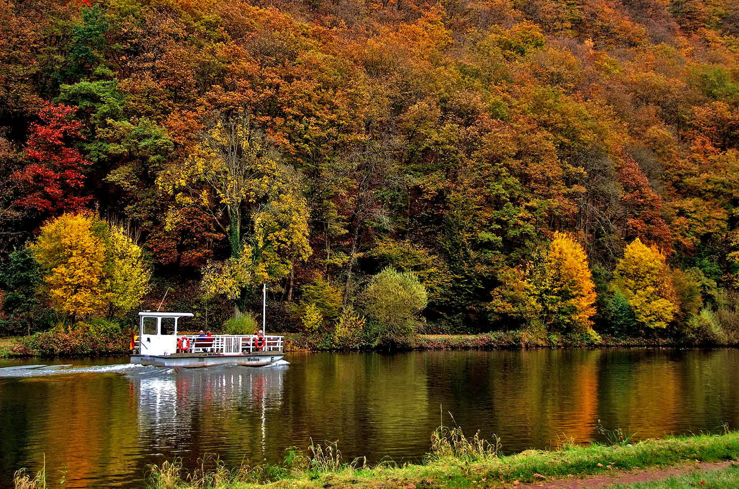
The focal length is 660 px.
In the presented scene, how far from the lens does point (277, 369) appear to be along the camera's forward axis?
40.2m

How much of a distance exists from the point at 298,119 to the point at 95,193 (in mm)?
19152

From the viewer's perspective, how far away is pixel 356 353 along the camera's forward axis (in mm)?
49729

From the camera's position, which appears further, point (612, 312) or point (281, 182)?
point (612, 312)

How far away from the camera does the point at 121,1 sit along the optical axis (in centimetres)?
6525

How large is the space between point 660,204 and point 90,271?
185ft

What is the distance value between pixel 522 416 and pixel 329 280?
1383 inches

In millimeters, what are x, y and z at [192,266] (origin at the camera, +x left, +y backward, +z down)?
(15208, -56958, 1874)

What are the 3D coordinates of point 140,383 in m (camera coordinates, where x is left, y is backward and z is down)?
(11.44, -33.17, 6.93)

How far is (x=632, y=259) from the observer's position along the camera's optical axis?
63.7 meters

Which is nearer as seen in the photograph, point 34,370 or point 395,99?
point 34,370

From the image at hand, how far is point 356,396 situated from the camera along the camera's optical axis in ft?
92.8

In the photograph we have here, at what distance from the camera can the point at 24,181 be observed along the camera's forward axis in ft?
174

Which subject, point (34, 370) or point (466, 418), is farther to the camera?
point (34, 370)

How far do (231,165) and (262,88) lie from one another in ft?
38.9

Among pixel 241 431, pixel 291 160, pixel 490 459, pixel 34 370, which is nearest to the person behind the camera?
pixel 490 459

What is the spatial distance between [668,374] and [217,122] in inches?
1507

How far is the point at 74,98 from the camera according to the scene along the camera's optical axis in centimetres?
5826

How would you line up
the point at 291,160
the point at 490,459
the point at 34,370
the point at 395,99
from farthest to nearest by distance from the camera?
1. the point at 395,99
2. the point at 291,160
3. the point at 34,370
4. the point at 490,459

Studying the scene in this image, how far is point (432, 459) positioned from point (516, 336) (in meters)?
43.7

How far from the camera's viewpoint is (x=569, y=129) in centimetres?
7217

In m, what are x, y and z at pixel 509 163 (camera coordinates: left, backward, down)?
(-13.82, -65.39, -7.98)

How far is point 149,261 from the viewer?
170 feet
